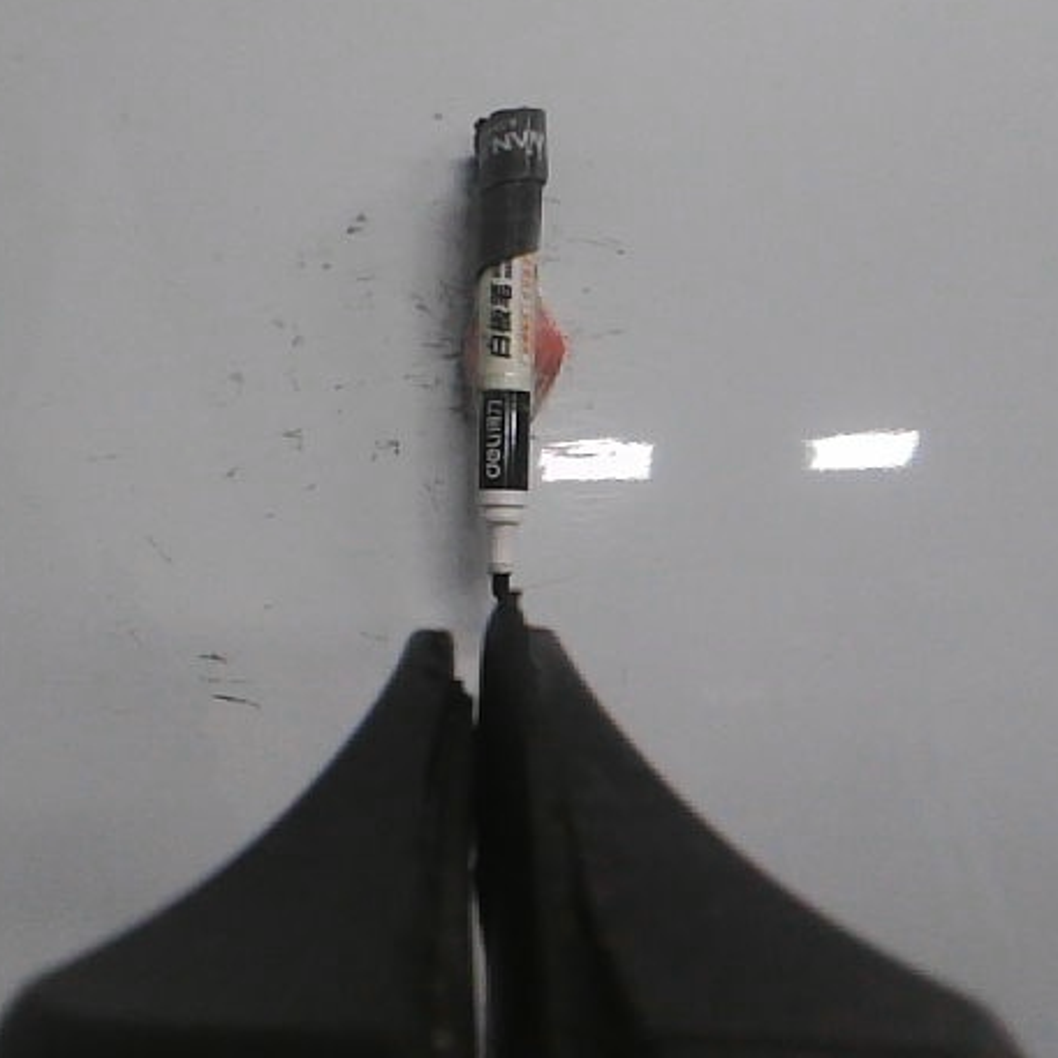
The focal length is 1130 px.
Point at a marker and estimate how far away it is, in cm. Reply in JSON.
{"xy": [515, 133], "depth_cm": 31.8}
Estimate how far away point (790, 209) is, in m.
0.351
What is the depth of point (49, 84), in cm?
34.3
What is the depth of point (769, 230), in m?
0.351
